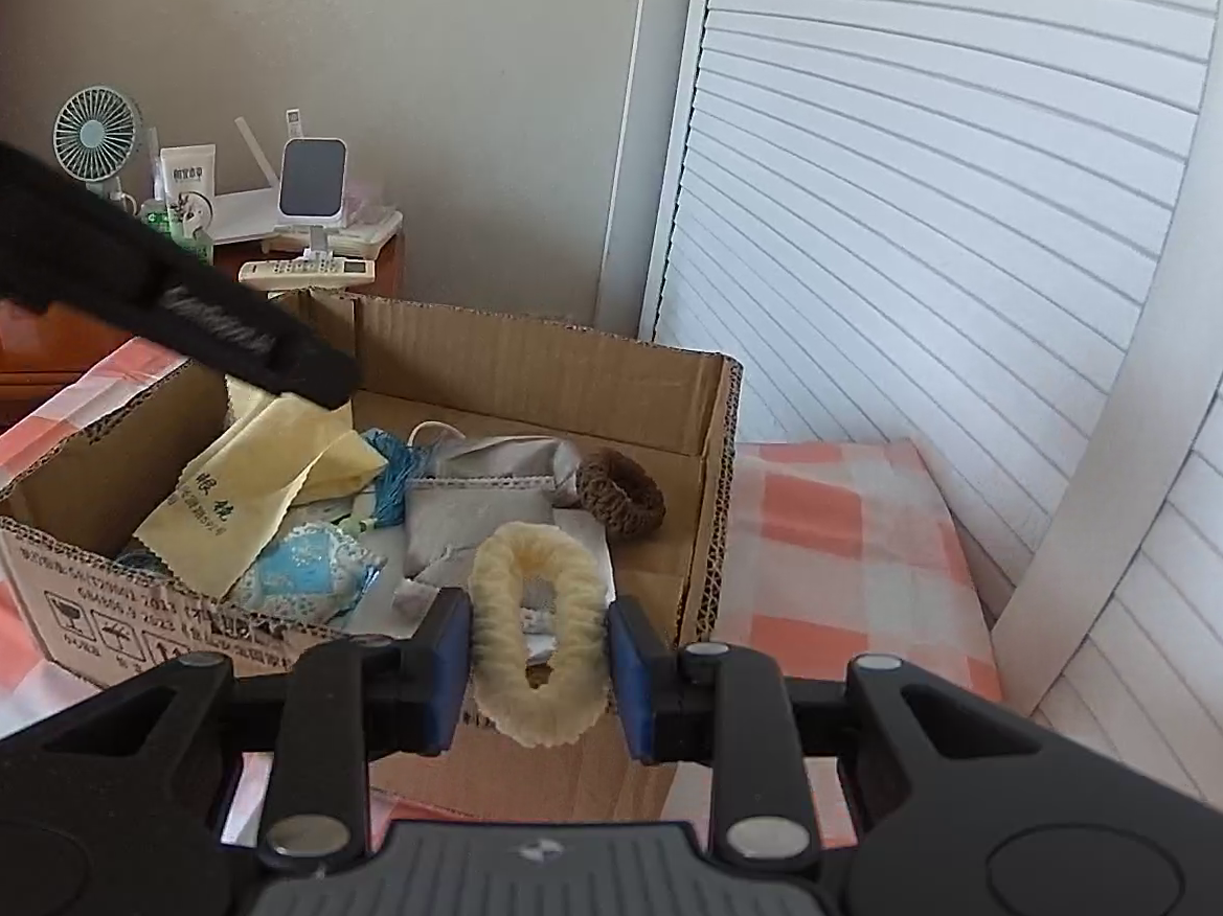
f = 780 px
[request] To get to the brown scrunchie, must the yellow cloth at x=252, y=482 move right or left in the picture? Answer in JSON.
[reply] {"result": "right"}
[request] is the brown scrunchie narrow enough for a gripper opening of 10 cm? Answer in JSON.
[reply] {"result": true}
[request] Can you tell whether the small fan is farther from the camera or closer to it than the brown scrunchie? Answer in JSON.
[reply] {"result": "farther"}
[request] i need to know: does the yellow cloth at x=252, y=482 go farther from the camera or closer to the camera when it's moved to the small fan? Answer in JSON.
[reply] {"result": "farther"}
[request] left or right: which way should the small fan move to be centred horizontally in the shot? Answer in JSON.
[reply] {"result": "right"}
[request] If the robot picked up the small fan, which way would it have to carry it in the image to reach the yellow cloth at x=252, y=482, down or up? Answer in JSON.
[reply] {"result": "down"}
